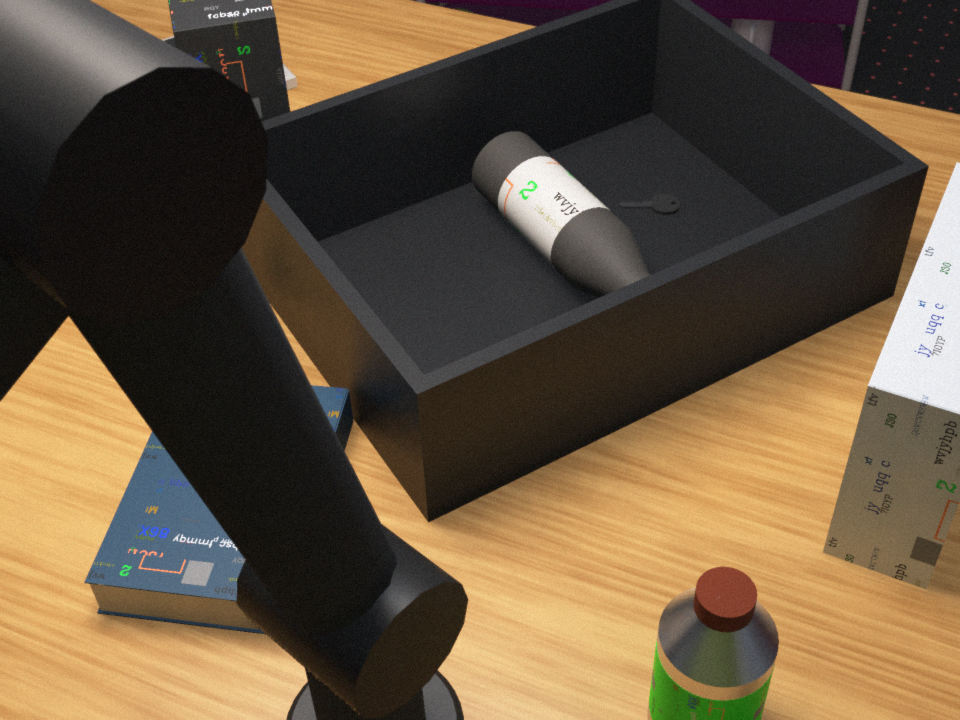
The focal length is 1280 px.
Which one is more distant from the lens: pixel (498, 355) or the bottle @ (713, 652)? Answer: Pixel (498, 355)
Camera-to-pixel (401, 469) range? Answer: ~82.8cm
Depth estimate for pixel (588, 554), please. Answer: ~80.0cm
What's farther from the viewpoint: pixel (146, 377) or pixel (346, 581)? Answer: Pixel (346, 581)
Can you estimate how far pixel (498, 355) is from the bottle @ (713, 652)? Answer: ~21.9cm
I'd like the distance from the camera to pixel (692, 377). Answer: ~88.1cm
